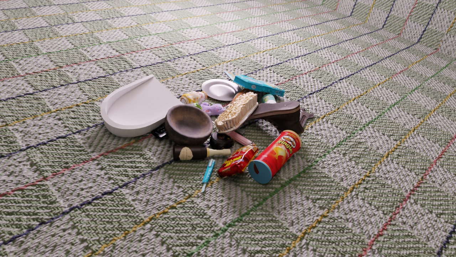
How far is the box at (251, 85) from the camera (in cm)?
142.1
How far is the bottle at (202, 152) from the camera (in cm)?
104.7
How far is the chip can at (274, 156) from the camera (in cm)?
106.4
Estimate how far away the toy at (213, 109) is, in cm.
126.4
